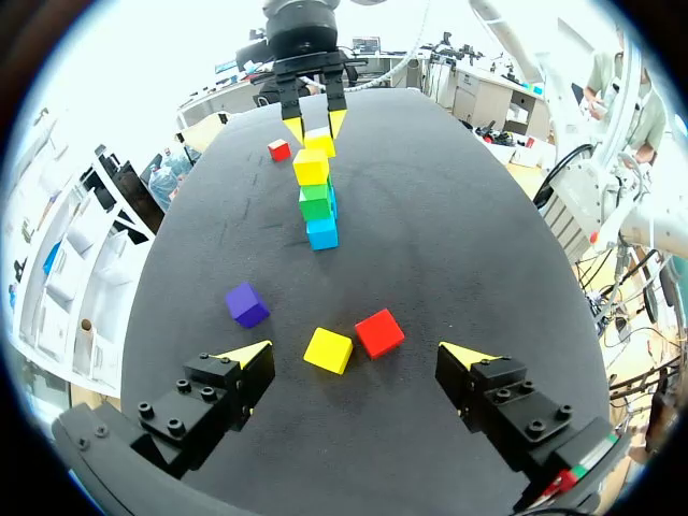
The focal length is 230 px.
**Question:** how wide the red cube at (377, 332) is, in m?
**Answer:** Something like 0.034m.

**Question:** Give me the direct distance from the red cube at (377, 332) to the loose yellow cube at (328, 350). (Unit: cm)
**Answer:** approx 4.3cm

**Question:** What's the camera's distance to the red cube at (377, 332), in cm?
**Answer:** 17.8cm from the camera.

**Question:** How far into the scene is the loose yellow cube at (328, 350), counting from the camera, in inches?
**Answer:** It's roughly 6.8in from the lens.

